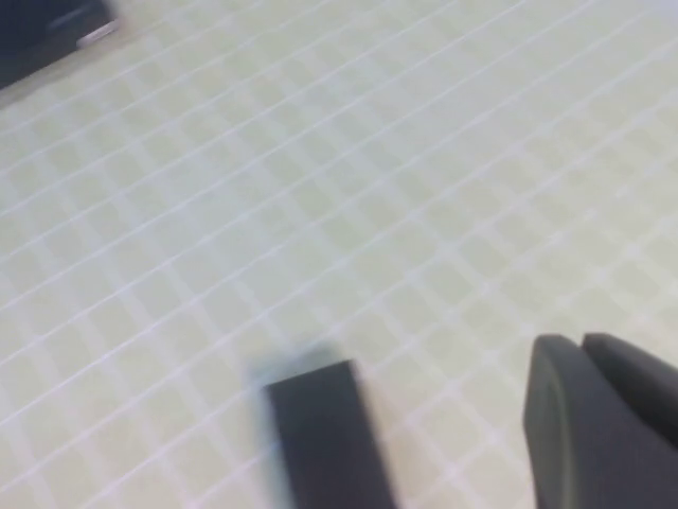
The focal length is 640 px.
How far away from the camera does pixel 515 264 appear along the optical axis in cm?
53.9

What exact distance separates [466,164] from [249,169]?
0.666ft

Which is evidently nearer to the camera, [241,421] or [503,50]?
[241,421]

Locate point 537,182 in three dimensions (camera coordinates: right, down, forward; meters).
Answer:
(0.181, -0.077, 0.582)

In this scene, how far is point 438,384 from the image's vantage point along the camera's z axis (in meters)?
0.490

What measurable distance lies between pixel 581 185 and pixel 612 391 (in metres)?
0.523

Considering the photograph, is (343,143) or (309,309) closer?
(309,309)

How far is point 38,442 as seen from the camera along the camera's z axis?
0.480 metres

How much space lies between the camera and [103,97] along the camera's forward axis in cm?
67.0

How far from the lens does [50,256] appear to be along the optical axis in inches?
22.35

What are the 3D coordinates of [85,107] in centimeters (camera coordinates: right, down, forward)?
(-25.7, -16.4, 66.2)

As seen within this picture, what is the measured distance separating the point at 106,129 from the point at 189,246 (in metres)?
0.173

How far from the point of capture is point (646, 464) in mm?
76

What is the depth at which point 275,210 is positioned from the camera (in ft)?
1.901

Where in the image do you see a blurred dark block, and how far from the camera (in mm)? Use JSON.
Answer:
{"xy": [319, 439], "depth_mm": 443}

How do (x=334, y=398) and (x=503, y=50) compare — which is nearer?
(x=334, y=398)

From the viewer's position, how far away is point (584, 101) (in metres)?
0.632

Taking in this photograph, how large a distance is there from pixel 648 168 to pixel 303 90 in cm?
33.6
